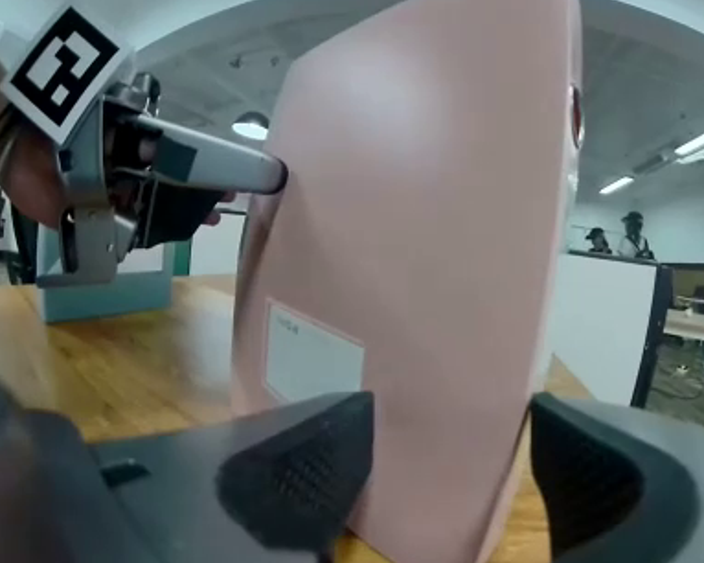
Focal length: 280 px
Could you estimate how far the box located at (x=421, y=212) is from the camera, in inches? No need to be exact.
4 inches

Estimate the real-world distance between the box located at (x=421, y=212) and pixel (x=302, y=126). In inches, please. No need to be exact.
4 inches

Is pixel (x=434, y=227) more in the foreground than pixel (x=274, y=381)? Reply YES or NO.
YES

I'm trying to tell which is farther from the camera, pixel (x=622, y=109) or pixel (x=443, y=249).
pixel (x=622, y=109)

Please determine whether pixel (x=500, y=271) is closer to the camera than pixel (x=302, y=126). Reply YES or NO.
YES

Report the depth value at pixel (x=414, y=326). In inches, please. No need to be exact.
4 inches

